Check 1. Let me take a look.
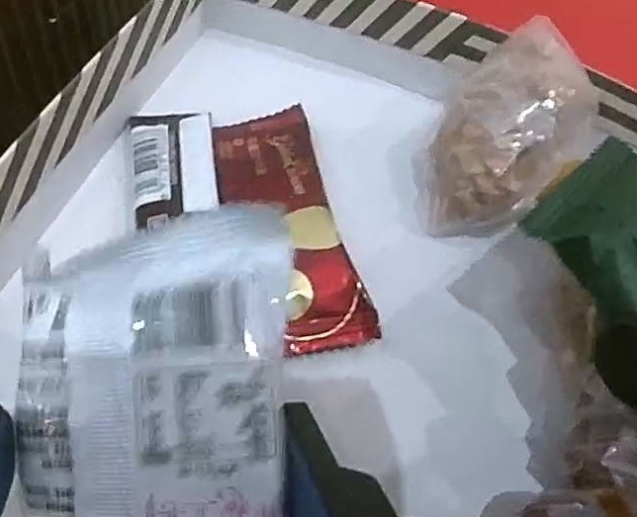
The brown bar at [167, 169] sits 171 millimetres from the camera.
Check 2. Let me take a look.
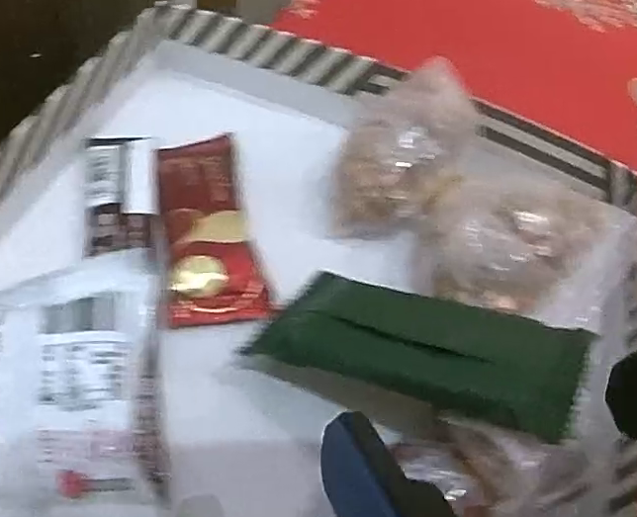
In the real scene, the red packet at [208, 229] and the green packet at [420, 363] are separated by 84 millimetres, point to point.
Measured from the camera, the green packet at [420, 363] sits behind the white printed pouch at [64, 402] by 22 millimetres.
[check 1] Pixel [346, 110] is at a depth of 207 millimetres.
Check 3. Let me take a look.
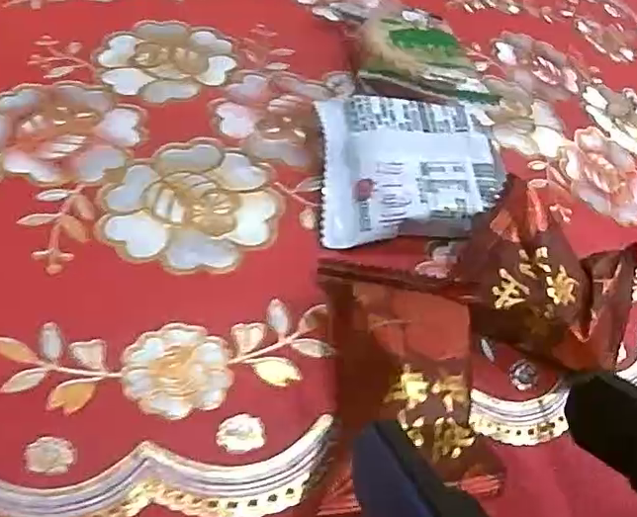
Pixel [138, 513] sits 141 millimetres from the camera.
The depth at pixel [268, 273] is 193 millimetres.
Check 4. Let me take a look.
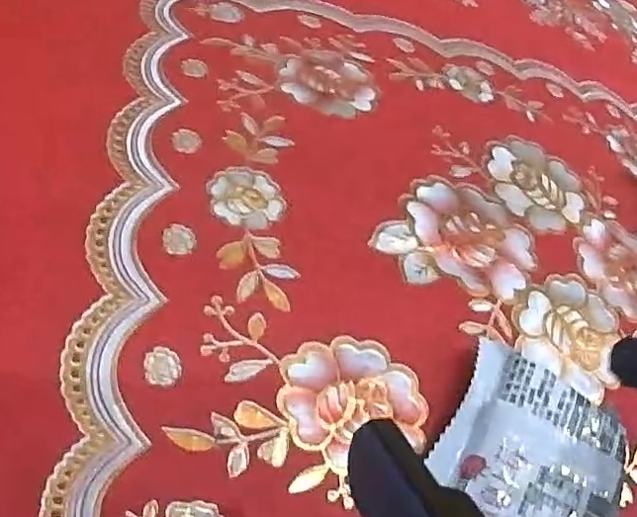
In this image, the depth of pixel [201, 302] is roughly 185 millimetres.
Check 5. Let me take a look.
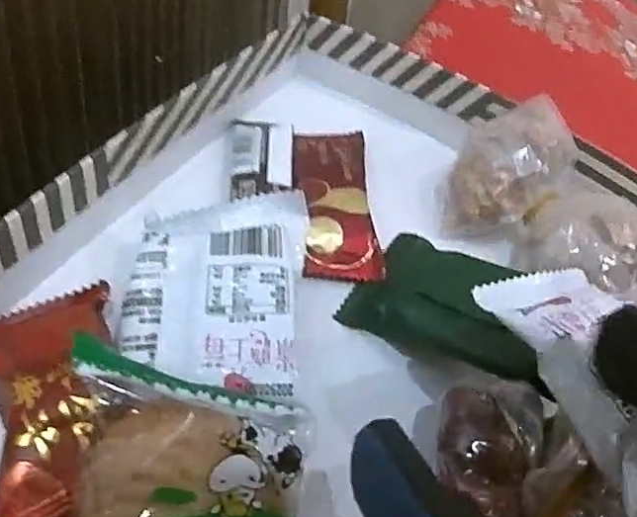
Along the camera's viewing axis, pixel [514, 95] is 352 millimetres out.
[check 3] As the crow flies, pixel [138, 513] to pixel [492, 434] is 110 millimetres.
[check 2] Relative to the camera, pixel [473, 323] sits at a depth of 173 millimetres.
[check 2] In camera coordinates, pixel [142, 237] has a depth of 196 millimetres.
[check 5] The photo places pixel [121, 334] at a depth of 168 millimetres.
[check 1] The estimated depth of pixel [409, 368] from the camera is 158 millimetres.
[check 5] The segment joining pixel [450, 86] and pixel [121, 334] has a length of 190 millimetres.
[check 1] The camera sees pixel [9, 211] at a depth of 142 millimetres.
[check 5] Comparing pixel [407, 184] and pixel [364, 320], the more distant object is pixel [407, 184].
